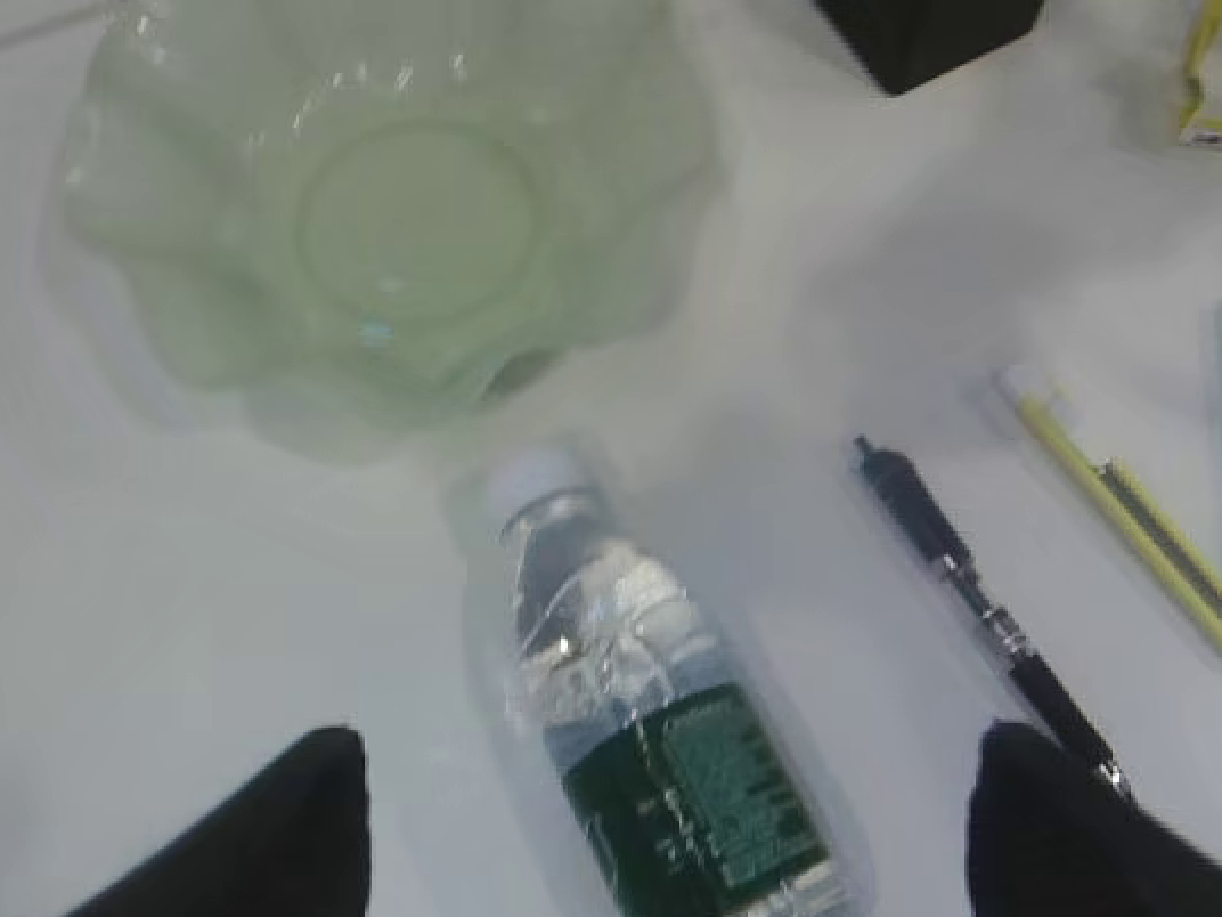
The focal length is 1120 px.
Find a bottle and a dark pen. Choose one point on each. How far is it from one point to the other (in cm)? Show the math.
Bottle: at (723, 877), depth ≈ 28.8 cm
Dark pen: at (890, 473), depth ≈ 38.6 cm
Offset in the image plane ≈ 12.4 cm
Depth offset = 38.6 − 28.8 = 9.8 cm
Straight-line distance = √(offset in the image plane² + depth offset²) = √(12.4² + 9.8²) = 15.8 cm
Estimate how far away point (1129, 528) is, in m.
0.383
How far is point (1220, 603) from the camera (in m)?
0.374
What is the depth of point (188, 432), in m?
0.399
